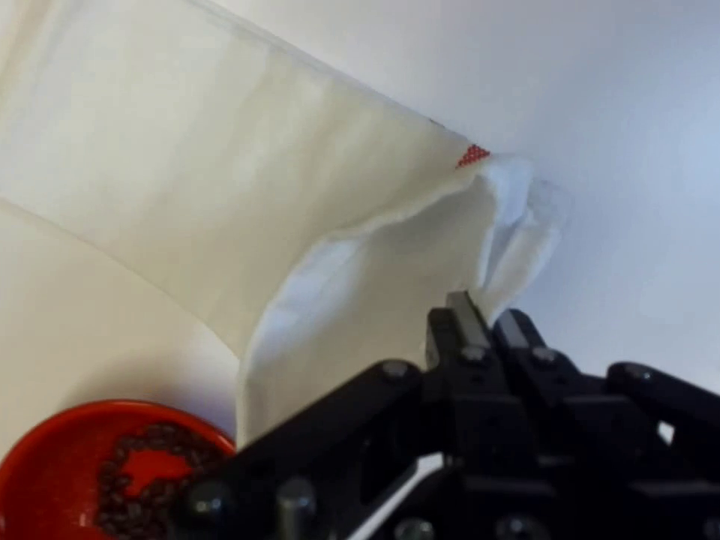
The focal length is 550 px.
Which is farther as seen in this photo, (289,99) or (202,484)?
(289,99)

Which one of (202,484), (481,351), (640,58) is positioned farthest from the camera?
(640,58)

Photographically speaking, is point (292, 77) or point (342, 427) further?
point (292, 77)

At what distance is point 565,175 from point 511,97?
0.052 metres

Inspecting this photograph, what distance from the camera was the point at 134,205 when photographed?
0.321m

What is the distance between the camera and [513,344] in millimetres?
137

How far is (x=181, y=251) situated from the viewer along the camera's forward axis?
0.322 metres

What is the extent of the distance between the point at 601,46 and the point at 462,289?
0.638 ft

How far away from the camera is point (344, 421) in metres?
0.105

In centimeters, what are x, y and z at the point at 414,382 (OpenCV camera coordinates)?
(1.2, 2.4, 11.8)

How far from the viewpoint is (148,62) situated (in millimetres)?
309

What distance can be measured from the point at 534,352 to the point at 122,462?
0.302 meters

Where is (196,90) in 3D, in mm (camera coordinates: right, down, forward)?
(-91, -100, 308)

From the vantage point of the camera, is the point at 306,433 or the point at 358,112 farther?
the point at 358,112

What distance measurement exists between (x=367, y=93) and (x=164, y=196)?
0.129 meters

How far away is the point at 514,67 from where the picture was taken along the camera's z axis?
294 mm

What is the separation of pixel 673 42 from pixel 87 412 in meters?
0.362

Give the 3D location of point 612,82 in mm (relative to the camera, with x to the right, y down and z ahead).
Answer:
(135, -100, 292)

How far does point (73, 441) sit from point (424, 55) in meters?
0.291

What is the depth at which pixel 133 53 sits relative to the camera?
0.309 m

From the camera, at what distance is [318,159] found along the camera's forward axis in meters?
0.307

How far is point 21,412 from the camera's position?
0.347 m

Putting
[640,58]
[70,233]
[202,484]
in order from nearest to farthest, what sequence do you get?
[202,484] < [640,58] < [70,233]
